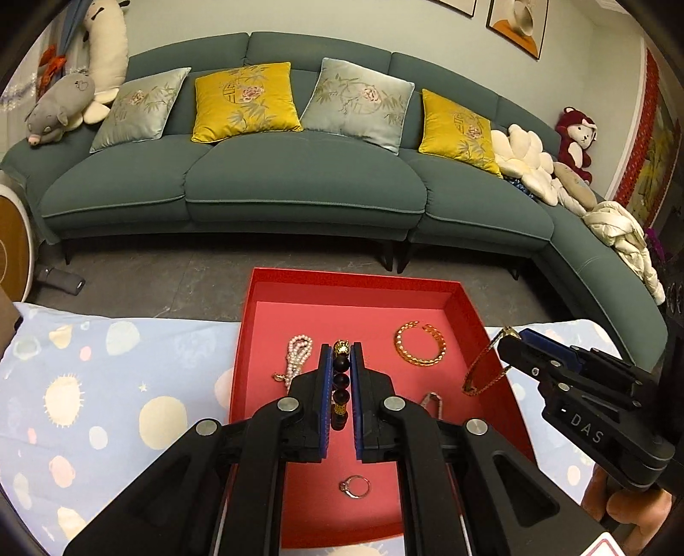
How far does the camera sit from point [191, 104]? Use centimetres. 77.9
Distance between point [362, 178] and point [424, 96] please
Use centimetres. 74.7
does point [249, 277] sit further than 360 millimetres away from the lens Yep.
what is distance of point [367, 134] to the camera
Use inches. 35.8
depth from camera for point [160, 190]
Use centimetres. 56.6
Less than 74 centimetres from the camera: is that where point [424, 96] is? Nope.
